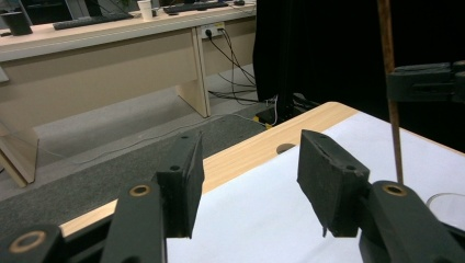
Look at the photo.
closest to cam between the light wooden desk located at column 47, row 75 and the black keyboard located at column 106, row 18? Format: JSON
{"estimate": "light wooden desk"}

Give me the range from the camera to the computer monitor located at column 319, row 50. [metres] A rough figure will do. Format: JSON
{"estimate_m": 1.37}

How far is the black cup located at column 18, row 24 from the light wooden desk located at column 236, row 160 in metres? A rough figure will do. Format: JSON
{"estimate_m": 1.47}

